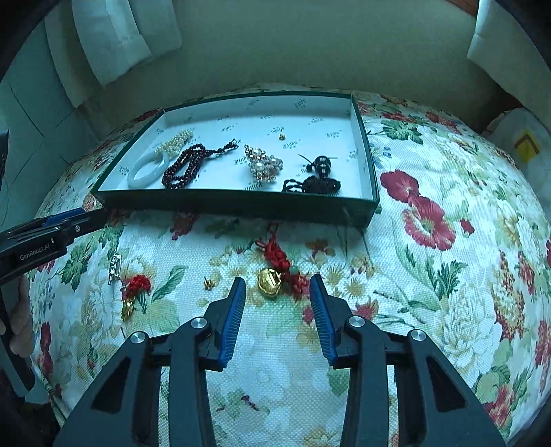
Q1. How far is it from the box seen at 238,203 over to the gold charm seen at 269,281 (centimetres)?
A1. Straight line: 6.7 cm.

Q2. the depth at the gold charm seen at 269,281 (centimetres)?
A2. 14.4 cm or so.

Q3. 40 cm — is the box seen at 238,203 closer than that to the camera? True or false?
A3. true

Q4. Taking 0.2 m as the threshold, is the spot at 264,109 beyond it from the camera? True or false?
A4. true

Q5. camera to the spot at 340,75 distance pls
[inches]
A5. Approximately 16.3 in.

